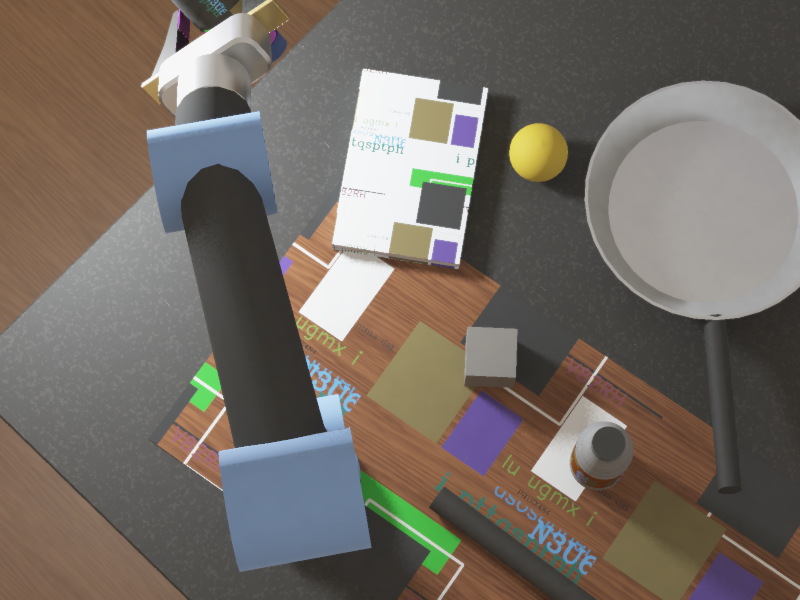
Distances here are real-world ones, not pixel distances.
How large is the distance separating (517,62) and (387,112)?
0.474 feet

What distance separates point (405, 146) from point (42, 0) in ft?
3.642

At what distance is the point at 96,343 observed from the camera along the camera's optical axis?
6.323 ft

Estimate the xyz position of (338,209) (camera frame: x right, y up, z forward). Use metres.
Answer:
(-0.060, 0.088, 1.941)

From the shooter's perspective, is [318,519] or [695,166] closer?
[318,519]

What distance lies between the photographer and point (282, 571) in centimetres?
187.3

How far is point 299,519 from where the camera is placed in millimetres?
1232

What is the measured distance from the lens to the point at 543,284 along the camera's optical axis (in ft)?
6.374

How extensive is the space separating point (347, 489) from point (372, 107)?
2.607 feet

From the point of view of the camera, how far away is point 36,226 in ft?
9.216

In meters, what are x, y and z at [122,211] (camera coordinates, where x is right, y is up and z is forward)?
(-0.391, 0.125, 2.815)

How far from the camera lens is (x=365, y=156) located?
6.408 feet

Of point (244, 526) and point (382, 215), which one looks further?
point (382, 215)

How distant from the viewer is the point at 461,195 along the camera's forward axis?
1.943m

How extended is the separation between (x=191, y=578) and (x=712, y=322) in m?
0.546

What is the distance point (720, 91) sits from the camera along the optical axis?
6.405 feet

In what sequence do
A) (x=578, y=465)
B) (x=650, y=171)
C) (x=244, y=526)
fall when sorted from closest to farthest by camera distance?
1. (x=244, y=526)
2. (x=578, y=465)
3. (x=650, y=171)
